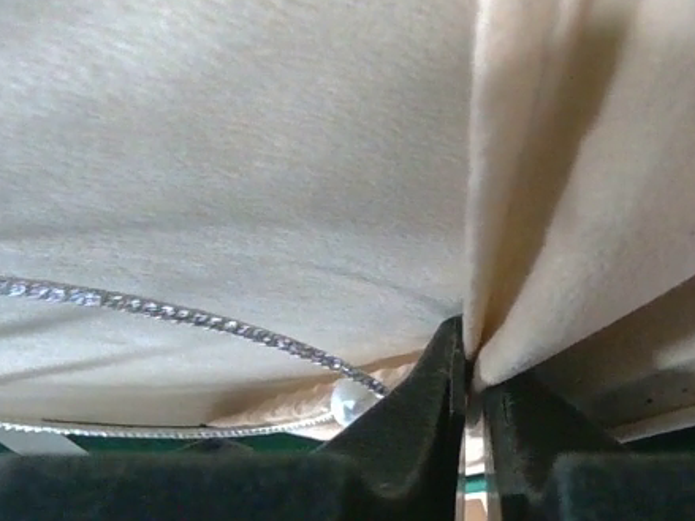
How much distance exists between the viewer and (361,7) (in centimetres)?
7.0

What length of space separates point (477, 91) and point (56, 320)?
0.106 meters

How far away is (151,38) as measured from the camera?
0.077m

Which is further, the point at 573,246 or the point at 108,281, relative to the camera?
the point at 108,281

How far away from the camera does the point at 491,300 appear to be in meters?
0.105

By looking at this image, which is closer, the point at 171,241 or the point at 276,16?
the point at 276,16

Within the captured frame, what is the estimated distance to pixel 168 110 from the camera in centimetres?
8.7

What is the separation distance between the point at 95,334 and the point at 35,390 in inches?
1.73

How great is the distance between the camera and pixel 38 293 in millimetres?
136

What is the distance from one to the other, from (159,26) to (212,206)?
0.035 m

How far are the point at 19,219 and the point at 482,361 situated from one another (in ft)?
0.244

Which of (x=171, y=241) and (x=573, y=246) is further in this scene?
(x=171, y=241)

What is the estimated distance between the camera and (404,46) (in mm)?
75

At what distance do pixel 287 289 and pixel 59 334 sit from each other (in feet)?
0.176

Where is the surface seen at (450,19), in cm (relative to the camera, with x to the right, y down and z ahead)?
(1.1, -2.5, 7.1)

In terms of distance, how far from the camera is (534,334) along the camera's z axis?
105 millimetres

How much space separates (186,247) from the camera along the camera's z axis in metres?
0.120

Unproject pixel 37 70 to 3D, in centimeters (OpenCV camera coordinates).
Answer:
(-3.3, -2.1, 8.3)

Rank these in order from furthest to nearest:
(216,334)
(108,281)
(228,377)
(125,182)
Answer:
(228,377) → (216,334) → (108,281) → (125,182)

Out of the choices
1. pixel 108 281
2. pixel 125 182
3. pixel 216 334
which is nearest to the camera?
pixel 125 182

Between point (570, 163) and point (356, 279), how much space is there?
56 millimetres

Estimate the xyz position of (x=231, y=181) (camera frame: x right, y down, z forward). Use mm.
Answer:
(-15, -11, 100)

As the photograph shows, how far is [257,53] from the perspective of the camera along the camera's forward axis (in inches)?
3.05
